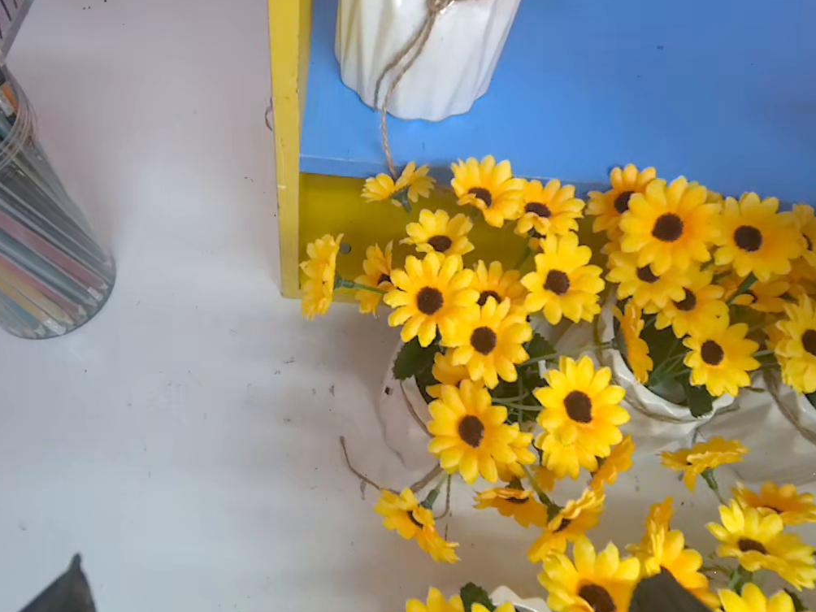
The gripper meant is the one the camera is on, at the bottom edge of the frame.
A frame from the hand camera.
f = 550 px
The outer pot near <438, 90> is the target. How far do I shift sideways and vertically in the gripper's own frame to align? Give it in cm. 4.0 centimetres to the right, 5.0 centimetres up.
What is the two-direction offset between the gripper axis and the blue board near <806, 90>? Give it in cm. 27.2 centimetres to the right, 4.2 centimetres up.
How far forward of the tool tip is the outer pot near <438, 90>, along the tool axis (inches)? 8.8 inches.
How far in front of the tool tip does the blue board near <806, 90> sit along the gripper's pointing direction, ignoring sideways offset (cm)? 28.4 centimetres.
